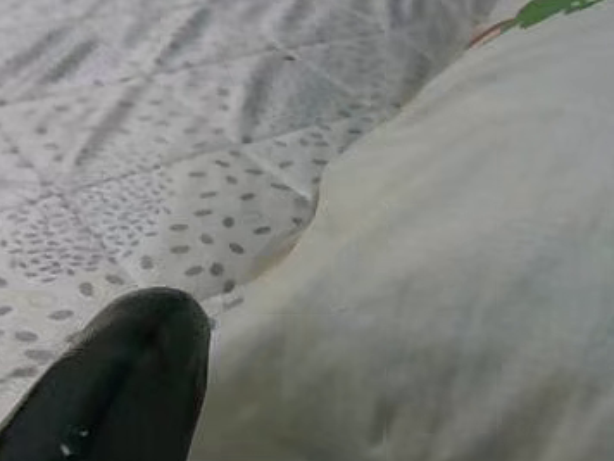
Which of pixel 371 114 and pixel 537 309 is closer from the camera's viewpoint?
pixel 537 309

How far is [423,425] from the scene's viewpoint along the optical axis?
16.5 cm

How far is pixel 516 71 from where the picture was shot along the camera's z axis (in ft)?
0.663

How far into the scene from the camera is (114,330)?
0.277 feet

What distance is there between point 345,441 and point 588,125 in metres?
0.102

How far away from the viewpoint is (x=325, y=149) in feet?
1.354

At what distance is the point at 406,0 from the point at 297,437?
1.684 feet

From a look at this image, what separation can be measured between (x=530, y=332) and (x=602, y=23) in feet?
0.355

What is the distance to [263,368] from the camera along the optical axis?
0.614 feet

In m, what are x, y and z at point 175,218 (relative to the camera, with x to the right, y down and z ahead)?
(-0.063, -0.005, 0.353)

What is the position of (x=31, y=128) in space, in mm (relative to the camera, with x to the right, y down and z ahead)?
(-151, -55, 415)

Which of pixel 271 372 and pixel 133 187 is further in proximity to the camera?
pixel 133 187

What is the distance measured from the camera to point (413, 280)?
16.4 centimetres

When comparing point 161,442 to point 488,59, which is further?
point 488,59

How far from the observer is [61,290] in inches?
12.19

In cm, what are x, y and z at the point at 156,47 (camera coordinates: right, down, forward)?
(-10.3, -12.5, 51.2)

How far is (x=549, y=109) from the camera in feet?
0.586

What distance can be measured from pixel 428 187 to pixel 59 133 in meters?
0.290

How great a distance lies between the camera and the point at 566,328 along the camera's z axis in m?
0.145

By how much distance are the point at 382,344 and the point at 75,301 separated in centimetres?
17.8

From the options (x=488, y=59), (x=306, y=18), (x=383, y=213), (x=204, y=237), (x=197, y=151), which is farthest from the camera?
(x=306, y=18)

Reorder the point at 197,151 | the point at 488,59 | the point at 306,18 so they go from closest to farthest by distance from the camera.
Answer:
the point at 488,59 → the point at 197,151 → the point at 306,18

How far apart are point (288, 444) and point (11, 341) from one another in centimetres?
14.4
